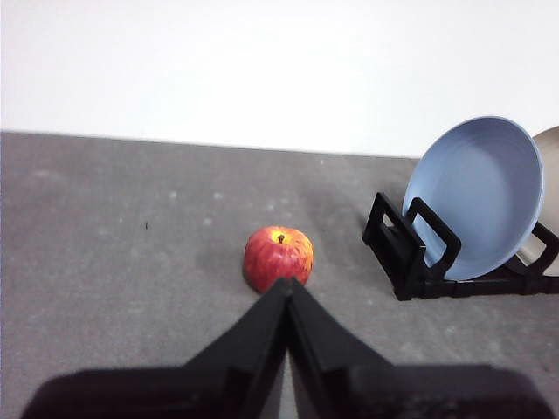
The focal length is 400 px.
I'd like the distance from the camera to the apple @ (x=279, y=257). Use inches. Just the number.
15.7
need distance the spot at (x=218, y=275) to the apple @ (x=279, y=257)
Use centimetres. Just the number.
8.8
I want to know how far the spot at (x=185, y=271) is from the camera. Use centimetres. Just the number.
44.3
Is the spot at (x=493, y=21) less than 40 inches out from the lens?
Yes.
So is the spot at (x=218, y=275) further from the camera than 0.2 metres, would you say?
Yes.
